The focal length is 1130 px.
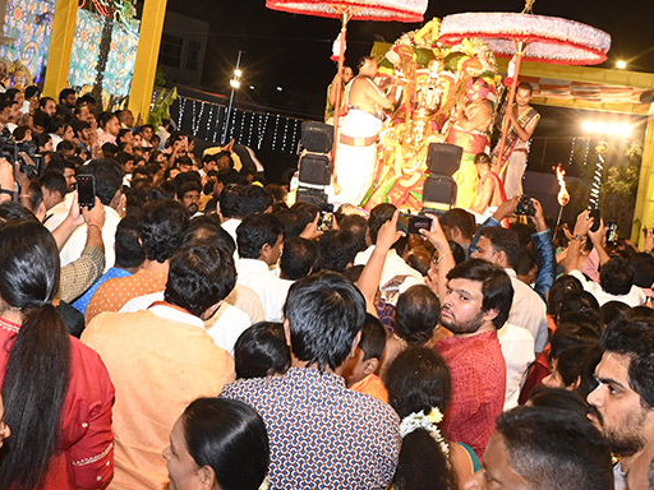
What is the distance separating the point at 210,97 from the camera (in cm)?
2983

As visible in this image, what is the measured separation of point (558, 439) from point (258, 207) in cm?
467

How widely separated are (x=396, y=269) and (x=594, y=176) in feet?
69.1

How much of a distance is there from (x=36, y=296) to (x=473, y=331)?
1925 millimetres

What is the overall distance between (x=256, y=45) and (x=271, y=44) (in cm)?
53

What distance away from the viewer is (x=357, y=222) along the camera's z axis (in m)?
6.70

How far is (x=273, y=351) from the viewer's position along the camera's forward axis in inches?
124

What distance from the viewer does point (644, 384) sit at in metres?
3.23

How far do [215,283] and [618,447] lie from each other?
125 cm

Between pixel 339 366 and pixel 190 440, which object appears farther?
pixel 339 366

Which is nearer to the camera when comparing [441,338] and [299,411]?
[299,411]

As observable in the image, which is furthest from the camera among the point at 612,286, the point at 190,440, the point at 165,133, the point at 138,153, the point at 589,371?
the point at 165,133

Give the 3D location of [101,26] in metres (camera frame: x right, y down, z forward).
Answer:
(-4.32, -4.20, 21.18)

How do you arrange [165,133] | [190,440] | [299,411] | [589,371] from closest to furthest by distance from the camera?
[190,440] < [299,411] < [589,371] < [165,133]

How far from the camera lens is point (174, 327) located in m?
3.45

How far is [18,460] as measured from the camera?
9.84 ft

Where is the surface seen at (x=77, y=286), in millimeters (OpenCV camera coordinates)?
(-1125, 188, 5025)

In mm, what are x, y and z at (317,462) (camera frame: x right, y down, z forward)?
(-29, 556, 2945)

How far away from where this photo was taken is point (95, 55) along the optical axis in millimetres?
21123

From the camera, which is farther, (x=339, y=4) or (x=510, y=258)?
(x=339, y=4)

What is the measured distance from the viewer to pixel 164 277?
4346 millimetres

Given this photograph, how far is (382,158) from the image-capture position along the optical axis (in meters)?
16.0

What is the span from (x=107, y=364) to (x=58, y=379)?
0.41 m
